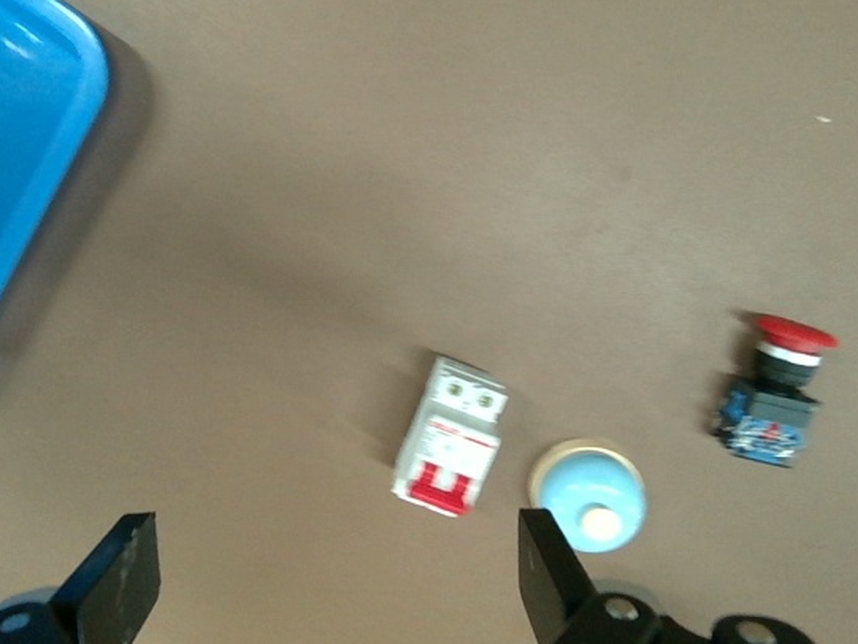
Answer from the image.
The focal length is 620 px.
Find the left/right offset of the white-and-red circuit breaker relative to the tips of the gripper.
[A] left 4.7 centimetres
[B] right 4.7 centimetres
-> B
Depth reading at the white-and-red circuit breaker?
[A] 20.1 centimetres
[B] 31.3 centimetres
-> B
